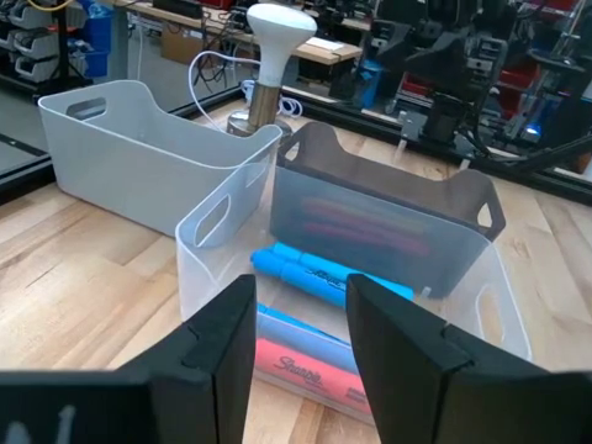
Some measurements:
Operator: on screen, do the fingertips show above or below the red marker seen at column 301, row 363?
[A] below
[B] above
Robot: B
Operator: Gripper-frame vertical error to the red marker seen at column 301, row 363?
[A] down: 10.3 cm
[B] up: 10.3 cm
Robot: A
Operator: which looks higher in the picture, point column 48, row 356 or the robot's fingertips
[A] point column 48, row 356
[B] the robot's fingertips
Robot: B
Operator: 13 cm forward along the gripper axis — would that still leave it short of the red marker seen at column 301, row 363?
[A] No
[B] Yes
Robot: A
